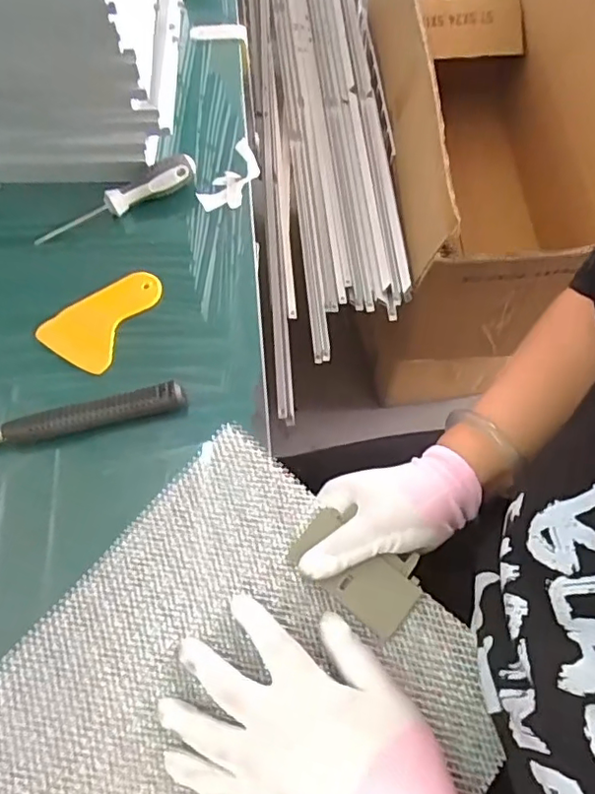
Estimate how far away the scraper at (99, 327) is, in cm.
48.9
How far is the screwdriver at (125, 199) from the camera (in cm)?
52.0
